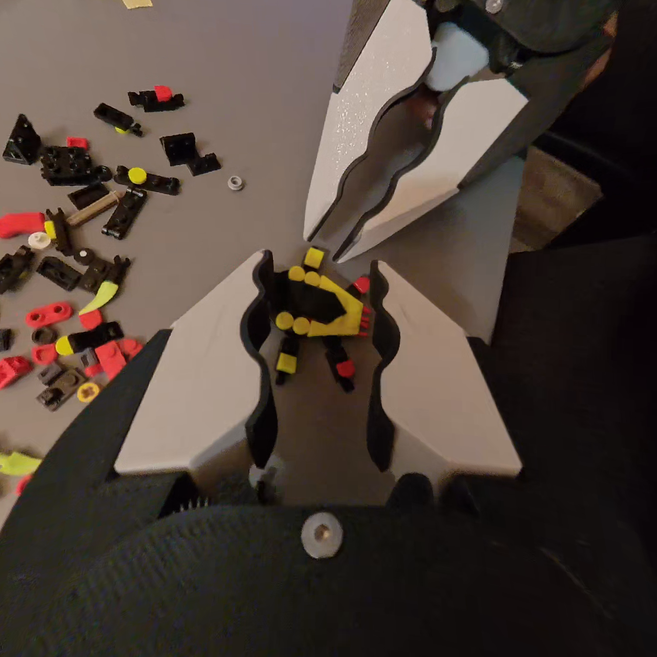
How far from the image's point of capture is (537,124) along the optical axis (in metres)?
0.133

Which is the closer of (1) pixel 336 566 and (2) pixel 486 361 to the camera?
(1) pixel 336 566

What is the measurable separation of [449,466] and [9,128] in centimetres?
23.1

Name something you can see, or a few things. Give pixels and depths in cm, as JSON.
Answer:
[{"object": "tabletop", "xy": [226, 57], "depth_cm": 20.6}, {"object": "model", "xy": [319, 309], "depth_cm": 16.4}]

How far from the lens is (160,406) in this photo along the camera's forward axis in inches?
2.98

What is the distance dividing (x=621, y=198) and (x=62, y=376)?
1.244ft

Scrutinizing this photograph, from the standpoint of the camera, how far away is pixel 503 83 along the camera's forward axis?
0.419ft

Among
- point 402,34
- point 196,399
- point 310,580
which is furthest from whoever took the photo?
point 402,34

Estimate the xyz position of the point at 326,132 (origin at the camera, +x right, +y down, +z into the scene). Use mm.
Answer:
(-1, -83, 140)

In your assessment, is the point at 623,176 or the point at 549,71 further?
the point at 623,176

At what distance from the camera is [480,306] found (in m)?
0.223

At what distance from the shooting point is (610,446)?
164 mm

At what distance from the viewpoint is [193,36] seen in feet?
0.663

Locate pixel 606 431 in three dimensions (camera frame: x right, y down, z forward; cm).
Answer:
(12.7, 4.6, 16.6)

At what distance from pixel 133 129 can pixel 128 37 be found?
6.8 centimetres

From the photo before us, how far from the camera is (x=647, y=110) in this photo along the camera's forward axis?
0.214 meters

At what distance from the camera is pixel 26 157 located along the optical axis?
154 mm

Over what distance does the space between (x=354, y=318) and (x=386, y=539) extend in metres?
0.124
